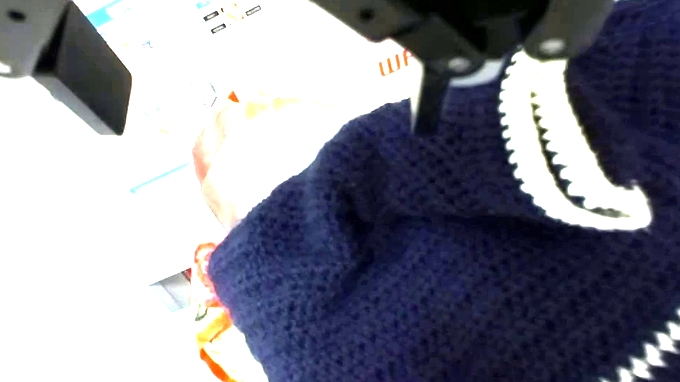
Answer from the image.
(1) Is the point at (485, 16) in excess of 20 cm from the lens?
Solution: nope
